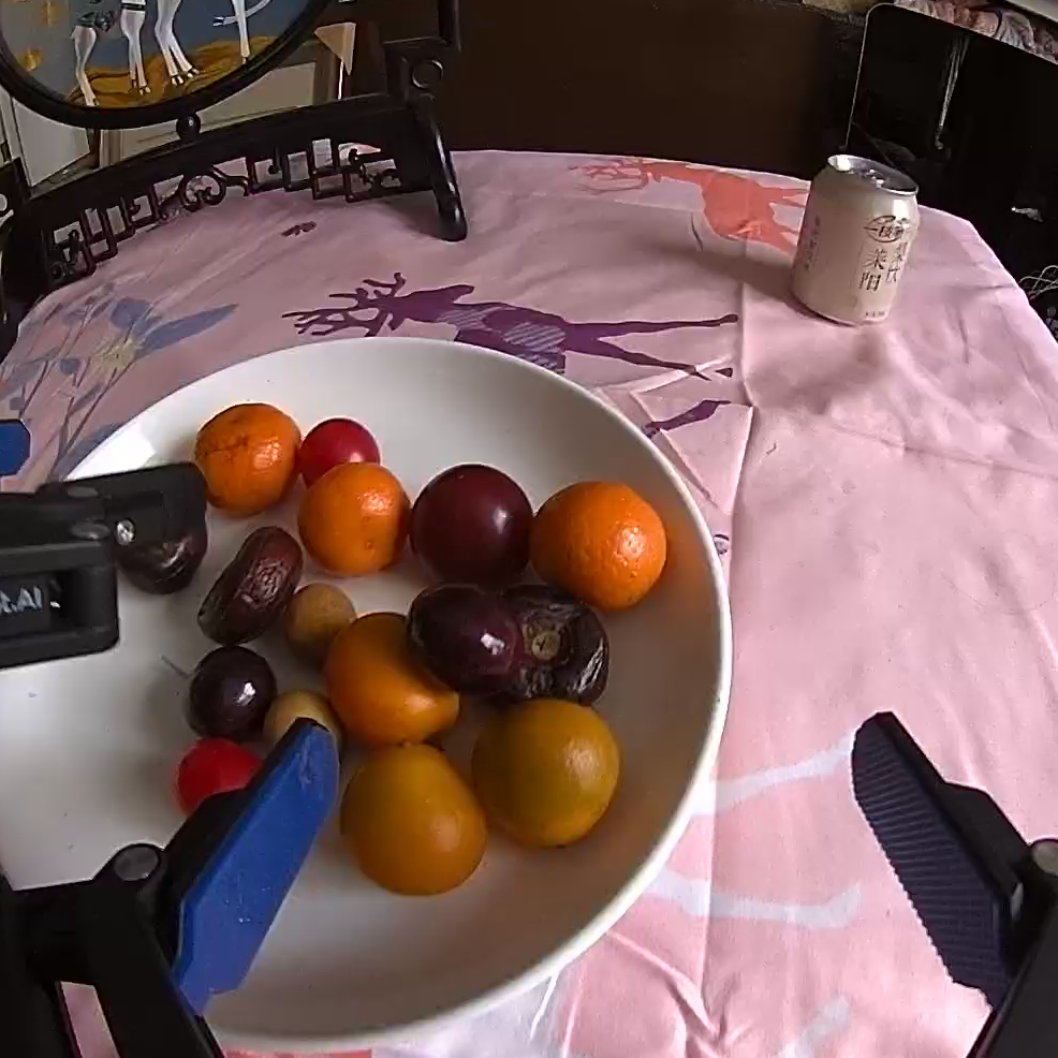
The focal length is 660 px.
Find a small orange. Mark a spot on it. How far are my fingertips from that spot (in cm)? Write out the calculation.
Where the fingertips would meet: pixel (605, 722), depth ≈ 12.9 cm
Small orange: pixel (599, 543), depth ≈ 18.8 cm
Ahead = object depth - fingertip depth = 18.8 - 12.9 = 5.9 cm
Right of the fingertips ≈ -0.1 cm
Down from the fingertips ≈ -3.6 cm
Straight-line distance = √(ahead² + right² + down²) = √(5.9² + (-0.1)² + (-3.6)²) = 6.9 cm
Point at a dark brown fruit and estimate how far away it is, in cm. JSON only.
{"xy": [247, 597], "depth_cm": 17.5}
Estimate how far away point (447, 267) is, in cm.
37.0
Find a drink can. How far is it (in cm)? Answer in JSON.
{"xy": [862, 209], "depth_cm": 30.0}
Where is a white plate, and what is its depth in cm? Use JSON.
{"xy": [81, 741], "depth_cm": 16.4}
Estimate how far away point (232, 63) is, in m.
0.314
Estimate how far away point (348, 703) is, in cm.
16.2
